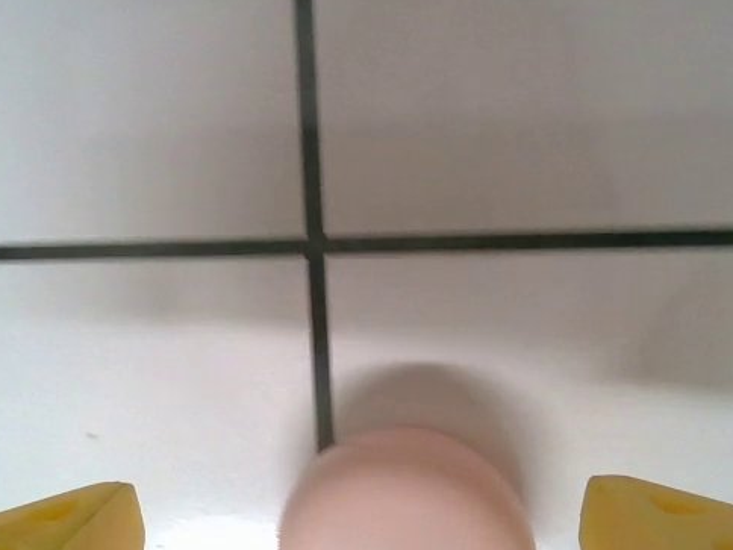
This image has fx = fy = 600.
Estimate the distance between the camera and the spot at pixel (271, 25).
1) 18.3 centimeters
2) 11.4 centimeters
3) 29.3 centimeters
Answer: 2)
Could you estimate how far the spot at pixel (726, 291) is from the camera?
1) 6.6 centimeters
2) 11.0 centimeters
3) 2.4 centimeters
4) 4.0 centimeters
Answer: 2)
For my depth test, please say which of the spot at pixel (629, 46) and the spot at pixel (5, 531) is the farther object.
1) the spot at pixel (629, 46)
2) the spot at pixel (5, 531)
Answer: 1)
Say which is nearer to the lens: the spot at pixel (141, 497) or the spot at pixel (698, 412).
1) the spot at pixel (141, 497)
2) the spot at pixel (698, 412)
Answer: 2)
